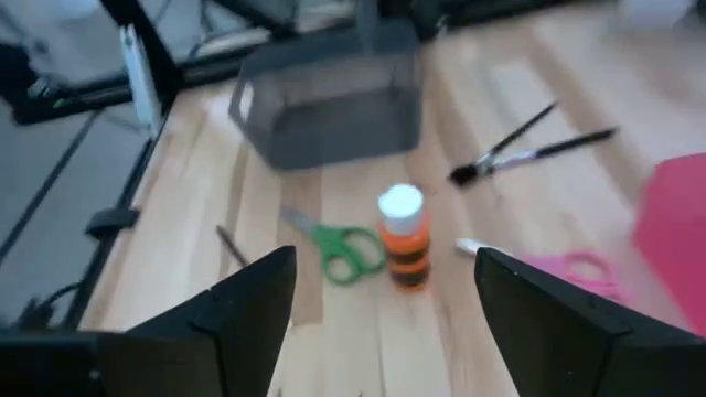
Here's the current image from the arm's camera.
If a torch held at the camera lights two identical objects, which ends up lit more strongly, the green scissors or the orange paint bottle located at (400, 203)? Return JSON.
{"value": "the orange paint bottle"}
Suppose one were moved onto the camera's line of sight to the other, both keeping their distances. Which of the green scissors or the orange paint bottle located at (400, 203) would do the blocking? Return JSON.
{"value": "the orange paint bottle"}
